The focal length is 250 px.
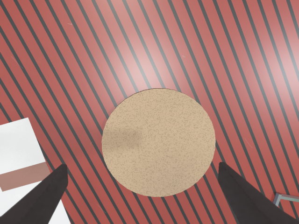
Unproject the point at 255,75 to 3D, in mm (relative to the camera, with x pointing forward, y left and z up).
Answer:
(225, -94, 33)

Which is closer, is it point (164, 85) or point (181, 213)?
point (164, 85)

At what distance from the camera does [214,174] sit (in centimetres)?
24.3

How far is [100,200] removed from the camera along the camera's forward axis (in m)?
0.245

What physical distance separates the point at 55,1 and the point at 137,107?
11.0 centimetres

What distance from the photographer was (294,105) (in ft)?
0.761

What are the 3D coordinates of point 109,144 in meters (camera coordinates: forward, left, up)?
(0.229, 0.037, -0.029)

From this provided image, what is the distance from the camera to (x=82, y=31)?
0.211 metres

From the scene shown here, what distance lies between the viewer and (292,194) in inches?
9.89

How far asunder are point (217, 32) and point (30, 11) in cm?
15.7

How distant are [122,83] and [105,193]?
108 mm

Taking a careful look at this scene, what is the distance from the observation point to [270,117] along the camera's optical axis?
0.234 meters

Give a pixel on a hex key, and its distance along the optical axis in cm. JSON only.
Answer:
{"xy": [284, 197], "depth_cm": 24.6}

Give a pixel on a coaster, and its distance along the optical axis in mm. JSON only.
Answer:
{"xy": [158, 142], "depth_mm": 230}

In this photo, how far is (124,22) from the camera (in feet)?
0.692

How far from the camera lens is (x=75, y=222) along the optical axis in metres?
0.249

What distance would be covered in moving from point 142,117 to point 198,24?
3.69 inches

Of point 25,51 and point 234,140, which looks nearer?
point 25,51
